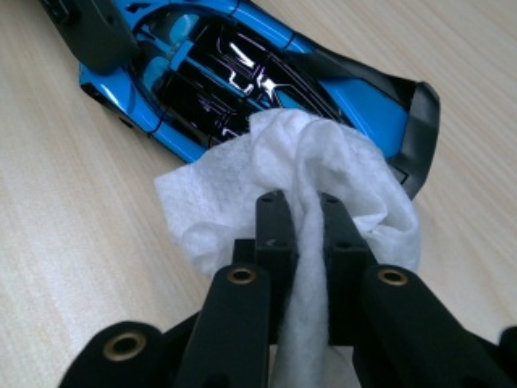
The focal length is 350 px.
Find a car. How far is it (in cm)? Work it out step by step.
Location: (194, 63)
Edge pixels: (77, 59), (438, 115)
Apparent size = √((438 − 77)² + (115 − 59)²) = 365 px
Physical size ≈ 14.1 cm
Depth = focal length × physical size ÷ apparent size = 350 × 14.1 ÷ 365 = 13.5 cm
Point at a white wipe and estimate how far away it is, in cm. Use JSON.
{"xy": [302, 156], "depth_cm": 10.0}
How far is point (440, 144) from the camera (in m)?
0.18
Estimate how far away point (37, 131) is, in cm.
15.2
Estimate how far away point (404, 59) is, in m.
0.21
